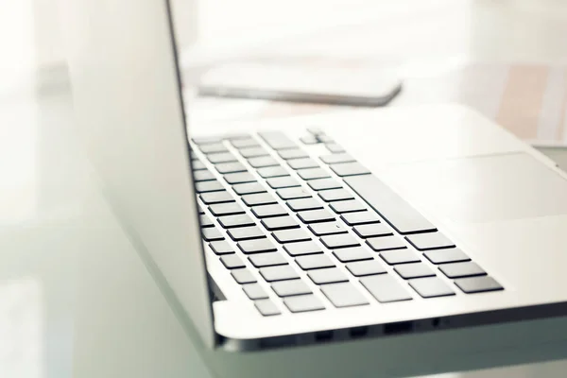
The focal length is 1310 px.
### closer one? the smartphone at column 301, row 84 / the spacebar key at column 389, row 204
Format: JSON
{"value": "spacebar key"}

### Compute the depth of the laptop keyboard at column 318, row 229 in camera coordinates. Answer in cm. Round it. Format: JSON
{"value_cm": 65}

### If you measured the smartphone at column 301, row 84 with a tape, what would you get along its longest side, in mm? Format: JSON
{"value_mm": 156}

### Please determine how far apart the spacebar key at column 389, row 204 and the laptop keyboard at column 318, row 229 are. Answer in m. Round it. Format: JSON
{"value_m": 0.05}

